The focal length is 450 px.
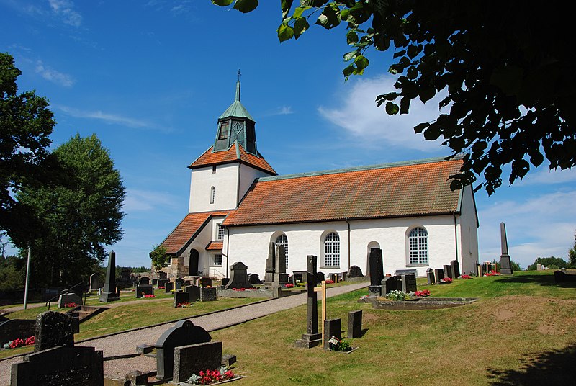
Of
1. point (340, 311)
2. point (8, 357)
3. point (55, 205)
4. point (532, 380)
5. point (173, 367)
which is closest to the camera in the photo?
point (532, 380)

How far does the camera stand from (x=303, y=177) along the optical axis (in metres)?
38.1

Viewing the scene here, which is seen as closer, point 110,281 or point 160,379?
point 160,379

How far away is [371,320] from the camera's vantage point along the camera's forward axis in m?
13.0

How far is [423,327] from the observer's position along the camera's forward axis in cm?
1180

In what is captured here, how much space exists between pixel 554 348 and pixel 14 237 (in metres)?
27.2

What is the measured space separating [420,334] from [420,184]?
67.2ft

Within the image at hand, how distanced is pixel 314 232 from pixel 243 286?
30.8 ft

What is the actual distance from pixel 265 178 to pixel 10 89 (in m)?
20.9

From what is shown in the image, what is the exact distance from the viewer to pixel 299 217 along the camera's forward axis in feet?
109

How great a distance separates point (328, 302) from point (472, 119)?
13.6m

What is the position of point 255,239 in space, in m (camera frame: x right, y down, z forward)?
(-2.49, 3.61, 35.12)

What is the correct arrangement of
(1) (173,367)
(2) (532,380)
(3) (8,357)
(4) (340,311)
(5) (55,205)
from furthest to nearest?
1. (5) (55,205)
2. (4) (340,311)
3. (3) (8,357)
4. (1) (173,367)
5. (2) (532,380)

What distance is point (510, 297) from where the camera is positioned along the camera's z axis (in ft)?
42.9

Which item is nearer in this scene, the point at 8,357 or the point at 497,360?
the point at 497,360

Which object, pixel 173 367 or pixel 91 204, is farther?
pixel 91 204

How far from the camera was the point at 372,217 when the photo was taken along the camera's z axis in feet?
98.2

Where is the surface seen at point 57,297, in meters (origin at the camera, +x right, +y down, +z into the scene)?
(-14.95, 6.81, 29.41)

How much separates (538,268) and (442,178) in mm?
10294

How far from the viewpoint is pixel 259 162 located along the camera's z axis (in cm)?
4341

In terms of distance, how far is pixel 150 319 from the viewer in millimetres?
17516

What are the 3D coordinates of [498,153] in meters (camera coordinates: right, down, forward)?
(2.60, -0.49, 5.59)

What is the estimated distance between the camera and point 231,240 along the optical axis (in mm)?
36406
